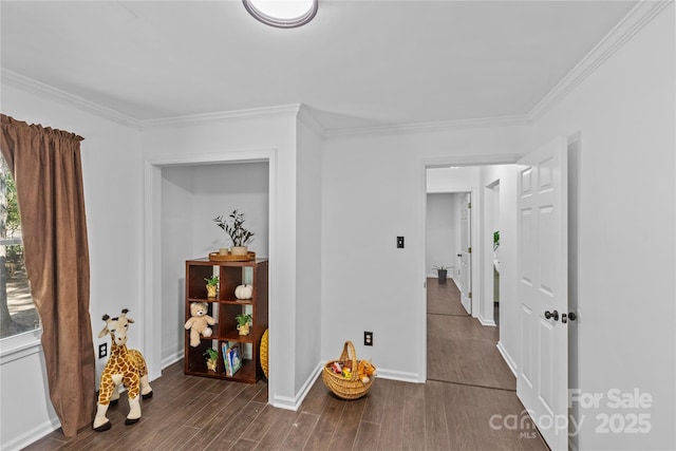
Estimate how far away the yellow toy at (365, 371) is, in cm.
272.8
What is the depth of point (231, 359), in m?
3.05
